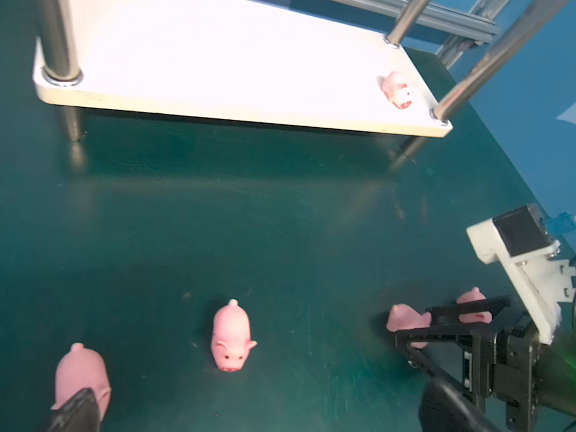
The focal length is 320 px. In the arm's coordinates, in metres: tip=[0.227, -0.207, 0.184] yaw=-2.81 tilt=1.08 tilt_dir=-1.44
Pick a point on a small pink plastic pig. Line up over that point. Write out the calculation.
Small pink plastic pig: pixel (231, 344)
Going straight down, the gripper lands at: (170, 425)
Gap right in the picture ≈ 0.036 m
Gap up in the picture ≈ 0.048 m
Picture right, in the arm's axes = (cos(yaw), sin(yaw)) = (cos(-2.81), sin(-2.81)) = (-0.946, -0.326)
Picture up, in the arm's axes = (-sin(yaw), cos(yaw)) = (0.326, -0.946)
Move = gap right · picture right + gap up · picture up = 0.036 · (-0.946, -0.326) + 0.048 · (0.326, -0.946) = (-0.018, -0.057) m
Goal = tip + move = (0.227, -0.207) + (-0.018, -0.057) = (0.209, -0.264) m
Length of the move = √((-0.018)² + (-0.057)²) = 0.060 m
Already lined up (within 0.02 m)? 0.060 ≥ 0.02, so no
